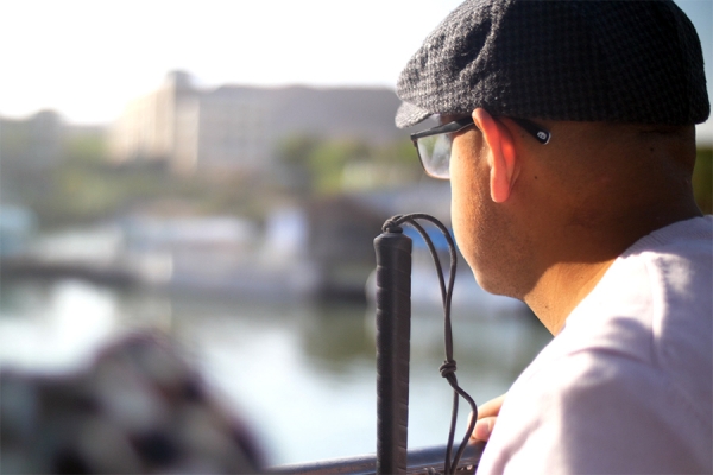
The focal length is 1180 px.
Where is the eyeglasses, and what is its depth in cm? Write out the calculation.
Location: (443, 141)
Edge pixels: (418, 151), (543, 128)
Size in pixels = √((543 - 418)² + (151 - 128)²) = 127 px
True size ≈ 9.5 cm
Distance = focal length × true size / size in pixels = 1180 × 9.5 / 127 = 88.3 cm
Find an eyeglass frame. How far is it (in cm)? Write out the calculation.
Location: (469, 122)
Edge pixels: (412, 141), (548, 131)
Size in pixels = √((548 - 412)² + (141 - 131)²) = 136 px
True size ≈ 9.1 cm
Distance = focal length × true size / size in pixels = 1180 × 9.1 / 136 = 79.0 cm
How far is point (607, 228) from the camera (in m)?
0.789
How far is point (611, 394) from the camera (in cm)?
66.4
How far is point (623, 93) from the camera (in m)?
0.775
